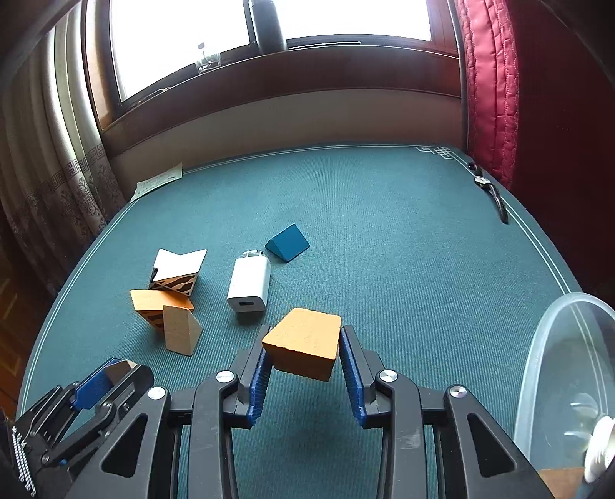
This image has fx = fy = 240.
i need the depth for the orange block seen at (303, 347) Approximately 9.2 cm.
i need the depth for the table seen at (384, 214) Approximately 25.4 cm.
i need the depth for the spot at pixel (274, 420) Approximately 12.5 cm.
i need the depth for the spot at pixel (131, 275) Approximately 24.3 cm.
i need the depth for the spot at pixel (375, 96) Approximately 40.5 cm.
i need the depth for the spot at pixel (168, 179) Approximately 45.3 cm.
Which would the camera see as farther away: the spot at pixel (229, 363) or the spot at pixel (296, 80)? The spot at pixel (296, 80).
